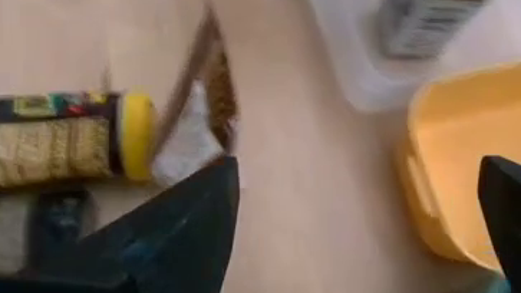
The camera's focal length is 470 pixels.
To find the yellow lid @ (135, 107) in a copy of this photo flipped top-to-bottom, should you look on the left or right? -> left
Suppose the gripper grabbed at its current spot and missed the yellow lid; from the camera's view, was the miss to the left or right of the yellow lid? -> right
